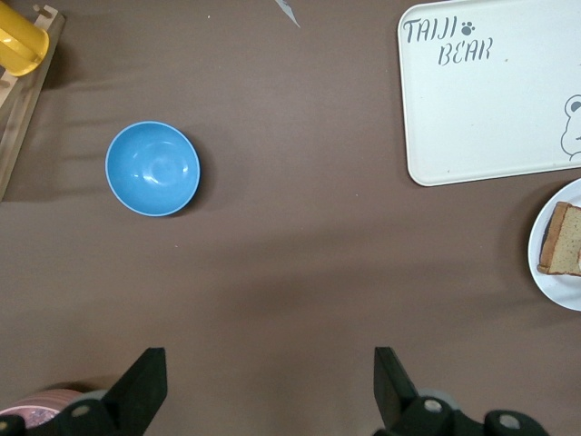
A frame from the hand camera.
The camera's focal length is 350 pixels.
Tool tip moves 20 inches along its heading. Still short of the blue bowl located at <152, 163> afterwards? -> no
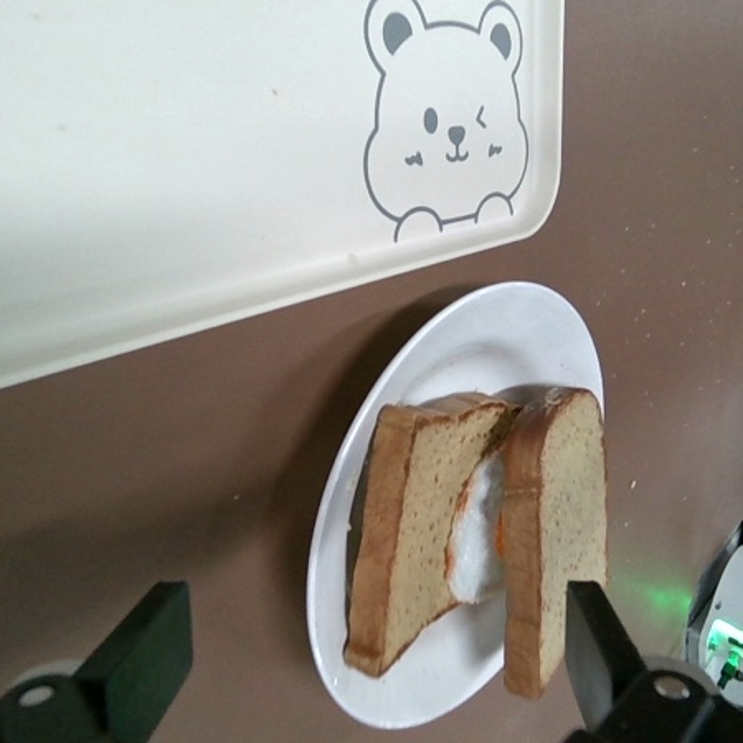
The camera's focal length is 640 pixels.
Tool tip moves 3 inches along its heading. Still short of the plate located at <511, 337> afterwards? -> yes
